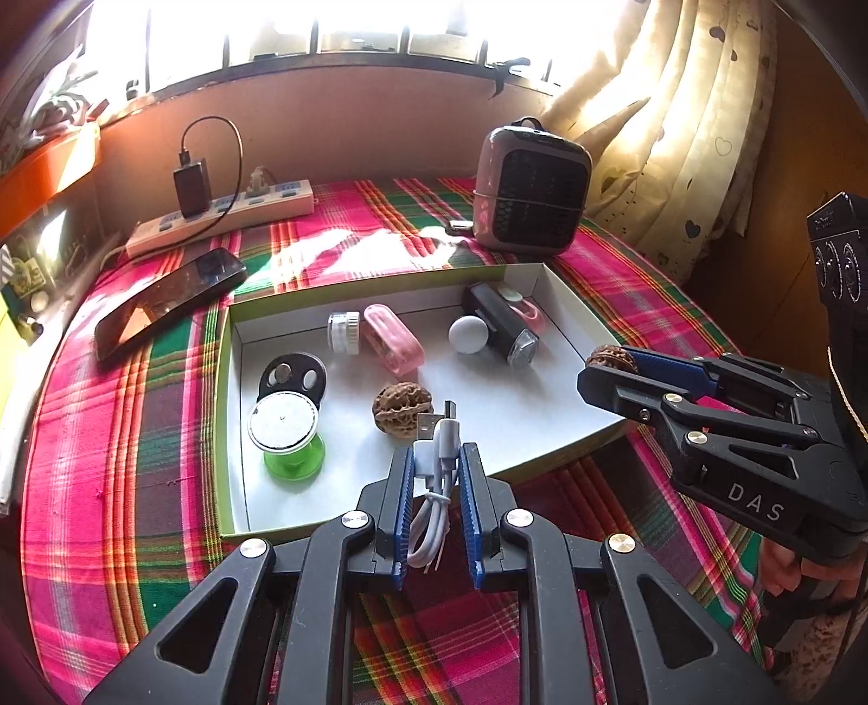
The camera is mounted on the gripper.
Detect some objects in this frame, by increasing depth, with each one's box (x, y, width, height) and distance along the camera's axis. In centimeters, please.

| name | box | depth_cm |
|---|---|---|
| green suction cup | [248, 392, 77, 89] | 13.7 |
| black oval plastic object | [257, 352, 70, 57] | 16.4 |
| pink plastic object | [361, 304, 64, 74] | 19.3 |
| white bottle cap | [327, 311, 33, 44] | 19.3 |
| shallow cardboard box | [213, 264, 411, 279] | 19.6 |
| black flashlight | [462, 283, 77, 86] | 21.0 |
| white ball | [449, 316, 40, 38] | 21.4 |
| pink plastic object | [510, 299, 36, 37] | 23.3 |
| portable heater | [473, 118, 119, 136] | 27.9 |
| white power strip | [125, 180, 189, 78] | 33.0 |

